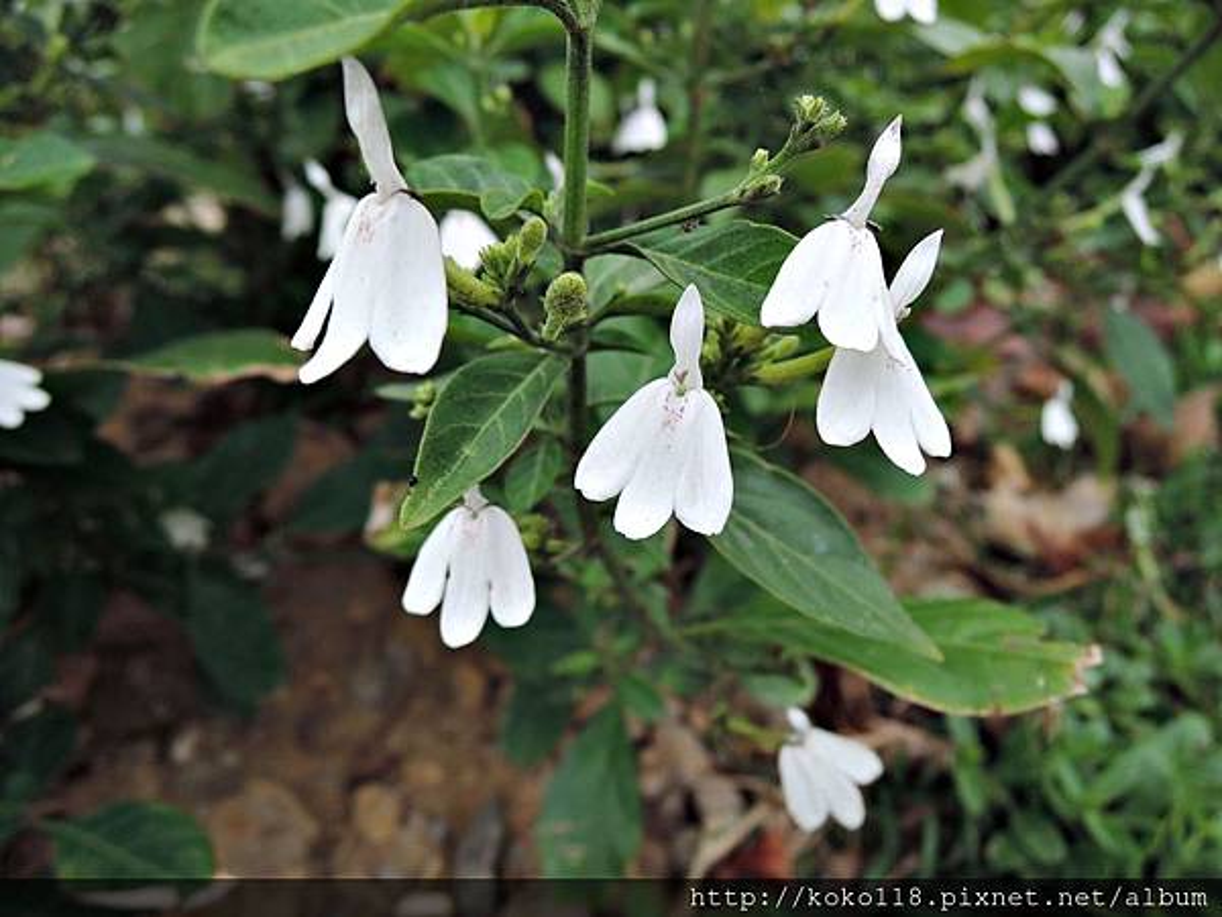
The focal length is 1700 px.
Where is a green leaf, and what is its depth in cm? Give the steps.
Position in the image: (964, 642)
Edges: (707, 626), (1082, 675)
Size in the image = √((1082 - 707)² + (675 - 626)²) = 378 px
Actual size ≈ 7.7 cm
Depth = focal length · actual size / size in the image = 1700 · 7.7 / 378 = 34.6 cm
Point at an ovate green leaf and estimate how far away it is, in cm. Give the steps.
Position in the image: (809, 557)
Edges: (734, 486), (935, 657)
Size in the image = √((935 - 734)² + (657 - 486)²) = 264 px
Actual size ≈ 4.8 cm
Depth = focal length · actual size / size in the image = 1700 · 4.8 / 264 = 30.9 cm
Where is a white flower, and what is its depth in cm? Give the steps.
Position in the image: (379, 261)
Edges: (367, 74), (379, 355)
Size in the image = √((379 - 367)² + (355 - 74)²) = 281 px
Actual size ≈ 4.3 cm
Depth = focal length · actual size / size in the image = 1700 · 4.3 / 281 = 26.0 cm
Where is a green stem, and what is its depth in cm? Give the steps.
Position in the image: (577, 137)
Edges: (573, 265), (579, 29)
Size in the image = √((579 - 573)² + (265 - 29)²) = 236 px
Actual size ≈ 3.7 cm
Depth = focal length · actual size / size in the image = 1700 · 3.7 / 236 = 26.7 cm
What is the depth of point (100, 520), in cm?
44.9
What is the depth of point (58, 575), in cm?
43.8
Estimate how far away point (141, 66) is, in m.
0.48
